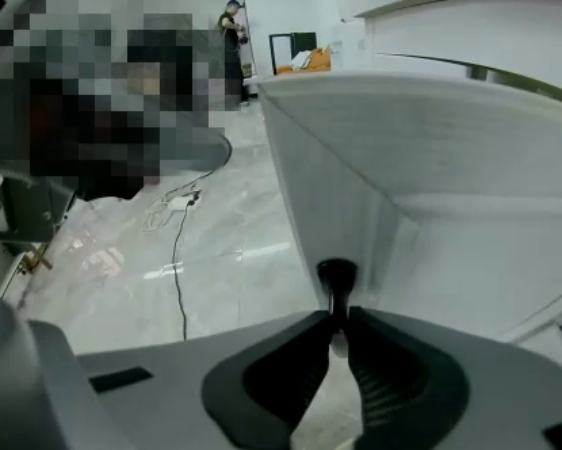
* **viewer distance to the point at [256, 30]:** 265.3 centimetres.
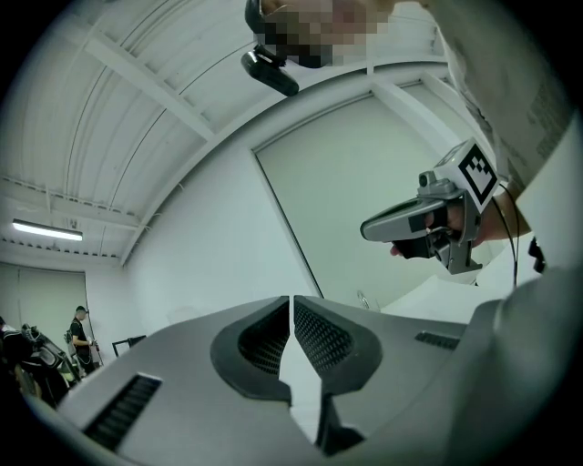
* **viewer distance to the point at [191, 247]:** 122.1 centimetres.
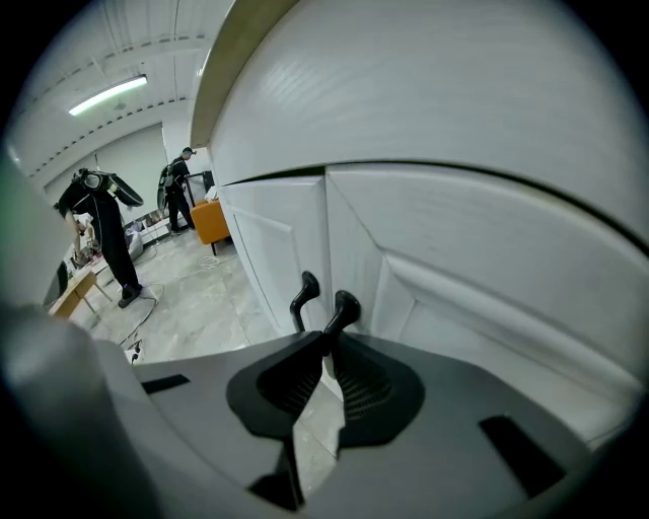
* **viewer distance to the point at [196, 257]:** 146.9 centimetres.
